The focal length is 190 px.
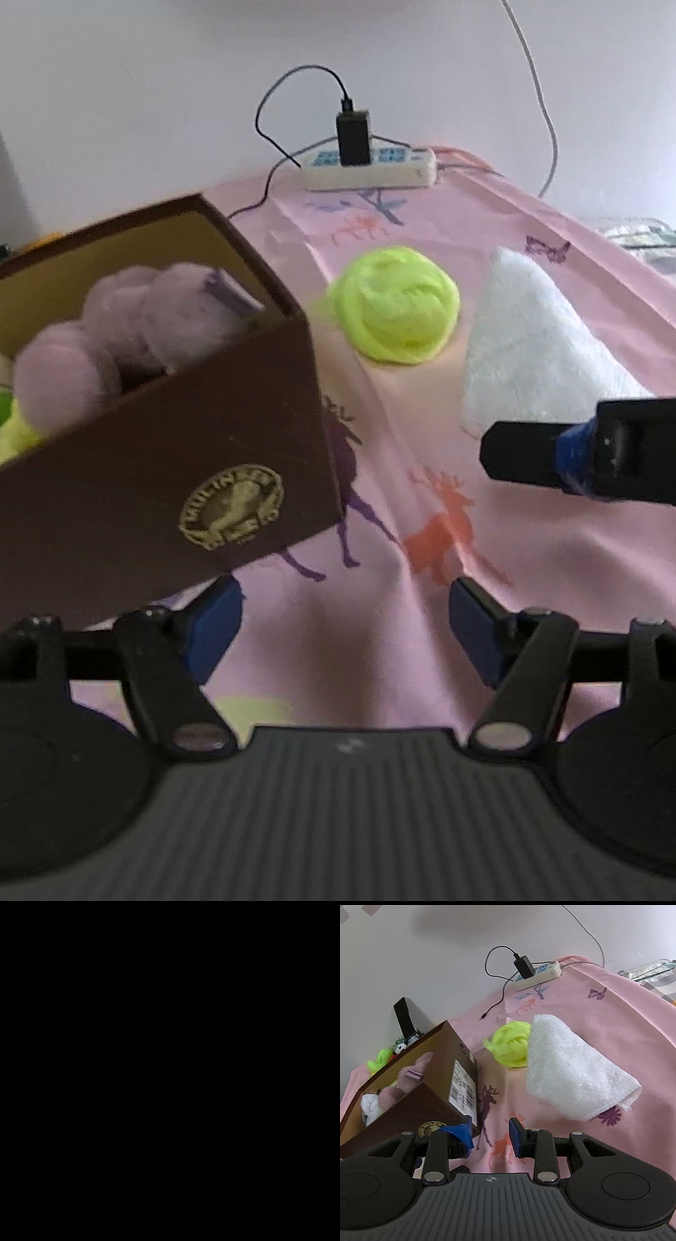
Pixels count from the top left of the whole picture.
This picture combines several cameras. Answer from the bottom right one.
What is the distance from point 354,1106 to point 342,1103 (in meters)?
0.469

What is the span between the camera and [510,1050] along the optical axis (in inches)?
10.67

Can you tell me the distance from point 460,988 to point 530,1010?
1.134 feet

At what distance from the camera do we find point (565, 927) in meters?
0.516

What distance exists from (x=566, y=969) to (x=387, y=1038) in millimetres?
752

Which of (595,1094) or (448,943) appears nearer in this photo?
(595,1094)

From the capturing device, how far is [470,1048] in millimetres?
441

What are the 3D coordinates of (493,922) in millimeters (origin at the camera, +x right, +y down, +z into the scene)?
(-37, -505, 496)

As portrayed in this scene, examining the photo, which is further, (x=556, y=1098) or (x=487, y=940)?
(x=487, y=940)

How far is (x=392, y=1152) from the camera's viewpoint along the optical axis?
68mm

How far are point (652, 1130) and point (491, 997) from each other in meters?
0.648

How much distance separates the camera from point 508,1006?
0.511 meters

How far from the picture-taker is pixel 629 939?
20.62 inches

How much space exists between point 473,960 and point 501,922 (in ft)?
0.567

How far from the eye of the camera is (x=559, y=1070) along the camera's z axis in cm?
19.0

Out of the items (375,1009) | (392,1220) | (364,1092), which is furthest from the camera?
(375,1009)

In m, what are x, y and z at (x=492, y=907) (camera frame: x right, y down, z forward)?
(-0.037, -0.549, 0.459)

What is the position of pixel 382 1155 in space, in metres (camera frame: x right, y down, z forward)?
(-0.051, 0.035, 0.061)

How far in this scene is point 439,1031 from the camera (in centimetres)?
34.8

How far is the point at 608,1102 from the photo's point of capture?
165 millimetres

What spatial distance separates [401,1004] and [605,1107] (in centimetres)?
73.4

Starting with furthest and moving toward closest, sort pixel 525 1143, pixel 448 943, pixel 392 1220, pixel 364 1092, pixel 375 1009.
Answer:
pixel 375 1009 > pixel 448 943 > pixel 364 1092 > pixel 525 1143 > pixel 392 1220

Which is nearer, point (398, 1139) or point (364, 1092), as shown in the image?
point (398, 1139)
